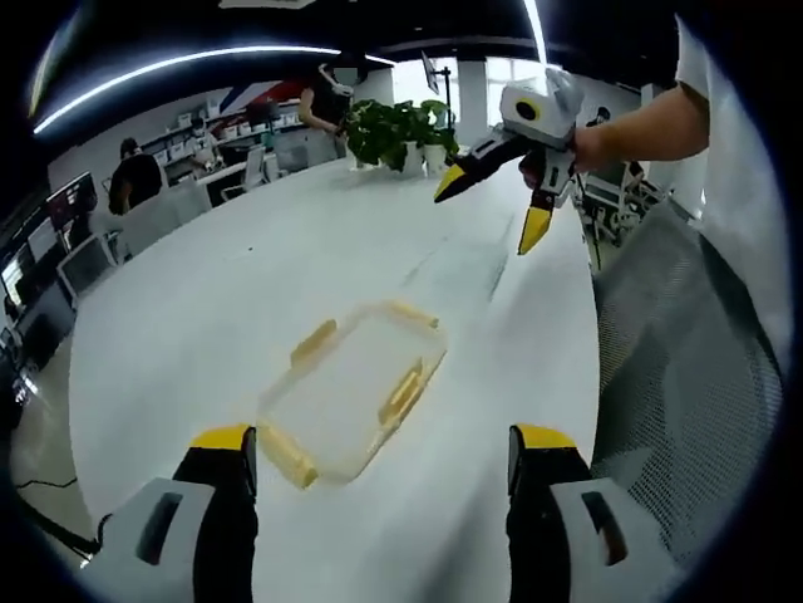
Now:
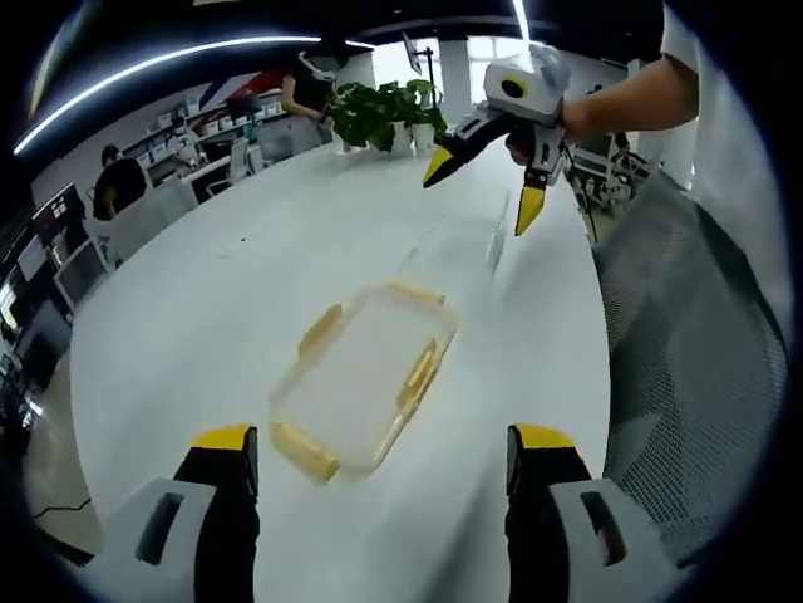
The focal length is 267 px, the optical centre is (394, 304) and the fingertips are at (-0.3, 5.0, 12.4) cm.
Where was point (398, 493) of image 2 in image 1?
[381, 501]
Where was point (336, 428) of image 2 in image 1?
[320, 437]
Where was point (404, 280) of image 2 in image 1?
[402, 300]
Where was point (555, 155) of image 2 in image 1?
[564, 177]
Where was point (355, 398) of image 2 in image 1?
[341, 411]
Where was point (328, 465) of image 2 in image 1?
[305, 473]
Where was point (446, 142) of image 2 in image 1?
[458, 161]
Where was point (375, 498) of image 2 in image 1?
[357, 505]
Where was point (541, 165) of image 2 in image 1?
[549, 187]
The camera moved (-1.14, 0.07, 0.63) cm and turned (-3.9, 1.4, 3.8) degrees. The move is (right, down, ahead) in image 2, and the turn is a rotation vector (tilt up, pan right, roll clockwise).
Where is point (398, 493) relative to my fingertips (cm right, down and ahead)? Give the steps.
In image 1: (381, 501)
Lens distortion: too large to triangulate
Depth by eye ≈ 14.8 cm
Right of the camera ≈ 0.3 cm
Down from the camera ≈ 12.7 cm
From the fingertips = (right, down, depth) − fingertips = (0.3, 12.7, 14.8) − (-0.3, 5.0, 12.4) = (0.6, 7.7, 2.4) cm
Between the fingers? no
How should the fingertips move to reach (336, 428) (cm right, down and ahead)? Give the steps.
In image 1: (320, 437)
Lens distortion: too large to triangulate
Depth by eye ≈ 18.7 cm
Right of the camera ≈ -4.5 cm
Down from the camera ≈ 9.5 cm
From the fingertips = (right, down, depth) − fingertips = (-4.5, 9.5, 18.7) − (-0.3, 5.0, 12.4) = (-4.2, 4.5, 6.3) cm
Between the fingers? no
